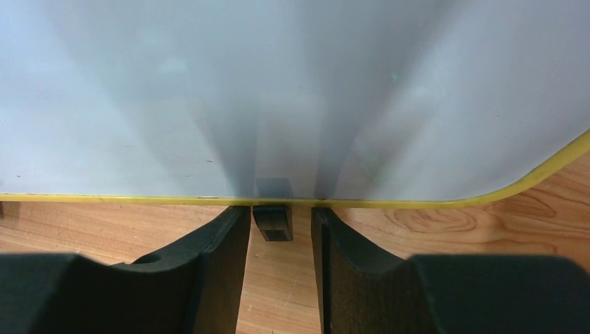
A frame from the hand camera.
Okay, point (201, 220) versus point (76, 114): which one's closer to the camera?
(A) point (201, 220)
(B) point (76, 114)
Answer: B
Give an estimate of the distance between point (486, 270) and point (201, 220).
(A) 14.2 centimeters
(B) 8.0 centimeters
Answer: A
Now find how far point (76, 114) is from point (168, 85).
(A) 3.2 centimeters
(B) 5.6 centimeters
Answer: A
